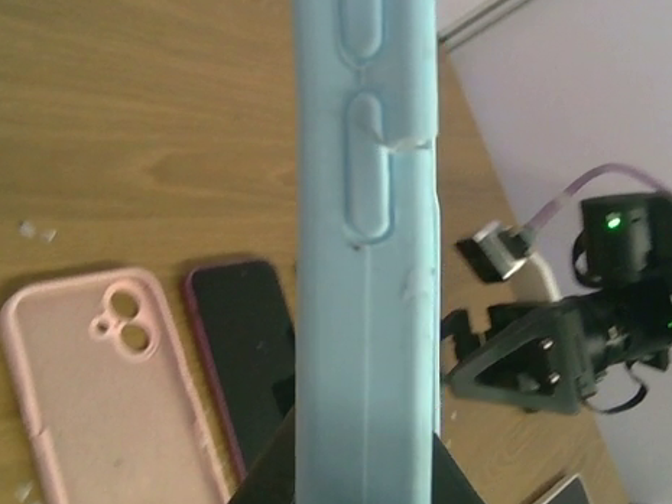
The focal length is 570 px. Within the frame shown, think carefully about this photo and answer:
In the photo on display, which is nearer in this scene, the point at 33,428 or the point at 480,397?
the point at 33,428

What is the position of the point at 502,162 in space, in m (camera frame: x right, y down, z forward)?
(0.248, -0.134, 0.833)

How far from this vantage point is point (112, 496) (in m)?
0.252

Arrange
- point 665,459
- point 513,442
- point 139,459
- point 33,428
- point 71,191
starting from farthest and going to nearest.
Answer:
point 665,459 > point 513,442 > point 71,191 > point 139,459 > point 33,428

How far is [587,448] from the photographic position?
0.679 metres

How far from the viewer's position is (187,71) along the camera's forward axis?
38.7cm

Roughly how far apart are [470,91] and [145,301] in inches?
27.18

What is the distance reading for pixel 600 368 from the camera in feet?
1.289

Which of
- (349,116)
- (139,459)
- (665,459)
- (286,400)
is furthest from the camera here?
(665,459)

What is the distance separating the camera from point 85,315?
0.272 meters

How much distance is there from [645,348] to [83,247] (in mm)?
377

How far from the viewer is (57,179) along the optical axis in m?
0.288

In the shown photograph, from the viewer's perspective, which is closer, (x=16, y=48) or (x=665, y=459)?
(x=16, y=48)

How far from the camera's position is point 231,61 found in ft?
1.405

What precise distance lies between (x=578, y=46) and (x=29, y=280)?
29.45 inches

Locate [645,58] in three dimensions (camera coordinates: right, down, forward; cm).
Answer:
(40.1, -25.1, 71.1)

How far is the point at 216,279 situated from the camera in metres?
0.330

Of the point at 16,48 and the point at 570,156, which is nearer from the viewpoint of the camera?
the point at 16,48

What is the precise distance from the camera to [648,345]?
404 millimetres

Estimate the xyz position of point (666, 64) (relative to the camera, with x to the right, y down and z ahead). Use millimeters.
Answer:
(422, -239, 697)

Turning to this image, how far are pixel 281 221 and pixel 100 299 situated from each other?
15.3 centimetres

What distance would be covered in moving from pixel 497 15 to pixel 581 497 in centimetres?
64.2

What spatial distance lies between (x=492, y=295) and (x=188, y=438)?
424mm
